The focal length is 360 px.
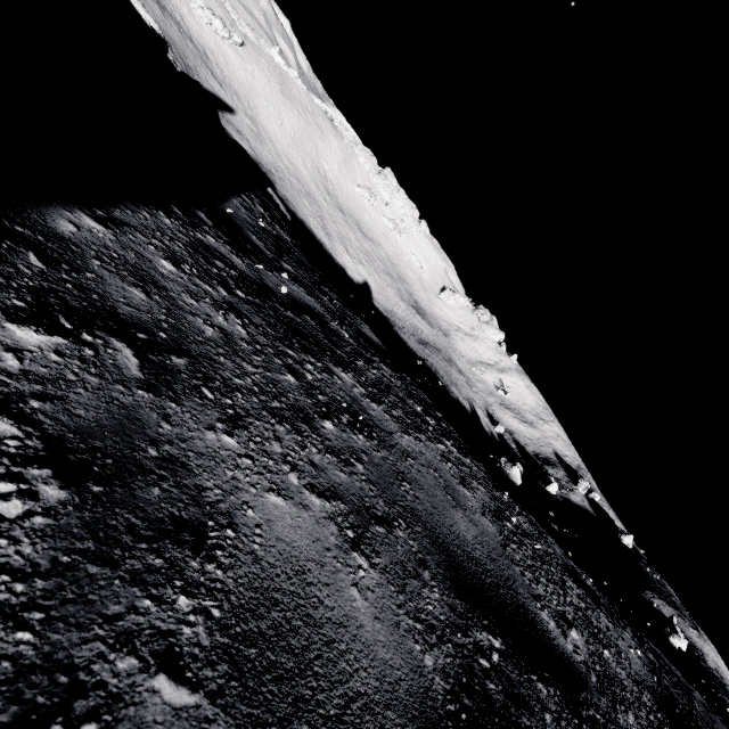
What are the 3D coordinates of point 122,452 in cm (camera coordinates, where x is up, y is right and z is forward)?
(-24, -67, 101)

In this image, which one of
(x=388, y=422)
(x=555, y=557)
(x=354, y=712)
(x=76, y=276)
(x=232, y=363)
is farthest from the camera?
(x=555, y=557)

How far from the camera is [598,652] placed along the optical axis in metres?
2.74

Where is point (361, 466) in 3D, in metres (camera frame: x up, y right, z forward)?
(-0.56, -0.02, 2.00)

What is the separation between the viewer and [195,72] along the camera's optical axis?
65.8 meters

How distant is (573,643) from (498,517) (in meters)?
0.94

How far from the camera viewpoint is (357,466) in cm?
196

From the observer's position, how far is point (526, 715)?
1.52m

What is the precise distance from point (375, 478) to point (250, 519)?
0.95m

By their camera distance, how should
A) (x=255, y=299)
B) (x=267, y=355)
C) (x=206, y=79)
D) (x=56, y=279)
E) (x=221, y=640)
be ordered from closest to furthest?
(x=221, y=640) < (x=56, y=279) < (x=267, y=355) < (x=255, y=299) < (x=206, y=79)

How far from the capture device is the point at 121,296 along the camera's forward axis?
151 centimetres

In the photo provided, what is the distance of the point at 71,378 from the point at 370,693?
4.11 feet

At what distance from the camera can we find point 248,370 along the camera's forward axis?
1.84 metres

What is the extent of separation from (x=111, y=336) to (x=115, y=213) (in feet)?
3.65

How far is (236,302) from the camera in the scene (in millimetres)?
2346

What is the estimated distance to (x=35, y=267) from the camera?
1.27 metres

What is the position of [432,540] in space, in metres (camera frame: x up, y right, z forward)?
(-0.96, 0.37, 1.98)

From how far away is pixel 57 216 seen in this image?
1580mm

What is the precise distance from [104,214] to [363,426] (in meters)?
1.88

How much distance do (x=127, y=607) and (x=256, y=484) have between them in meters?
0.56

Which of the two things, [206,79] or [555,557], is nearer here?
[555,557]

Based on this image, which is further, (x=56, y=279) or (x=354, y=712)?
(x=56, y=279)

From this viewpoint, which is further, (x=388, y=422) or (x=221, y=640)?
(x=388, y=422)
